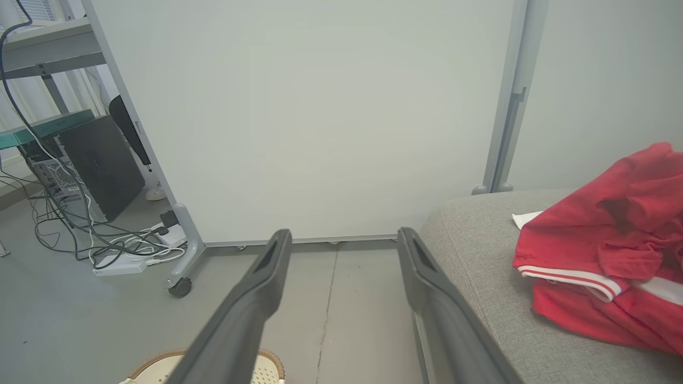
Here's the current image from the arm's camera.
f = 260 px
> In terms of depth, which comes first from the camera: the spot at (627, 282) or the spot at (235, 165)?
the spot at (627, 282)
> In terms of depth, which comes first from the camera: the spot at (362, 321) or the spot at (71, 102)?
the spot at (362, 321)
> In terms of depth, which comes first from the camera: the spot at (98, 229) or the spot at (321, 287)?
the spot at (321, 287)
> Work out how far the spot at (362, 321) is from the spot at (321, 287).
approx. 0.173 m
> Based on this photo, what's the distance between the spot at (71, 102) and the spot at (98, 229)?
approx. 1.949 m
